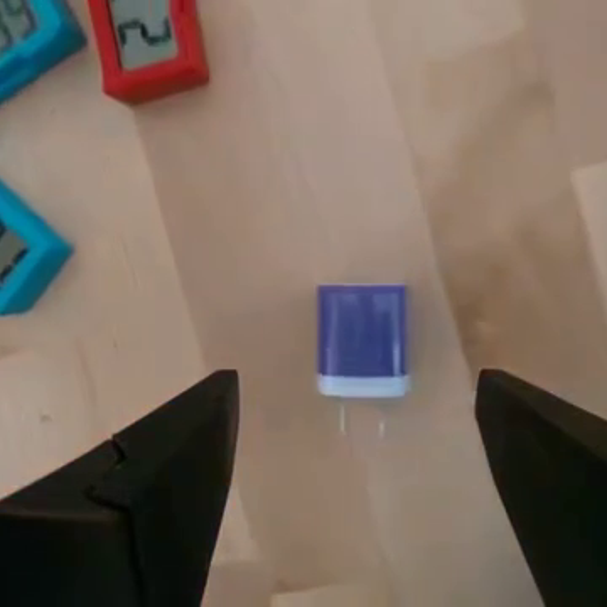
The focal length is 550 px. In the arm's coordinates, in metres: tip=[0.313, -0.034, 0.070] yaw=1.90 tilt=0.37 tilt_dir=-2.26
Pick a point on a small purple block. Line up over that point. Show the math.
Small purple block: pixel (363, 334)
Spot straight below the gripper: (389, 352)
Offset right in the picture ≈ -0.008 m
Offset up in the picture ≈ 0.006 m
Picture right, in the arm's axes = (cos(yaw), sin(yaw)) = (cos(1.90), sin(1.90)) = (-0.323, 0.946)
Picture up, in the arm's axes = (-sin(yaw), cos(yaw)) = (-0.946, -0.323)
Move = offset right * picture right + offset up * picture up = -0.008 * (-0.323, 0.946) + 0.006 * (-0.946, -0.323) = (-0.003, -0.010) m
New position = tip + move = (0.313, -0.034) + (-0.003, -0.010) = (0.310, -0.044) m
Length of the move = sqrt((-0.003)^2 + (-0.010)^2) = 0.010 m
Lined up before moving (within 0.02 m)? 0.010 < 0.02, so yes
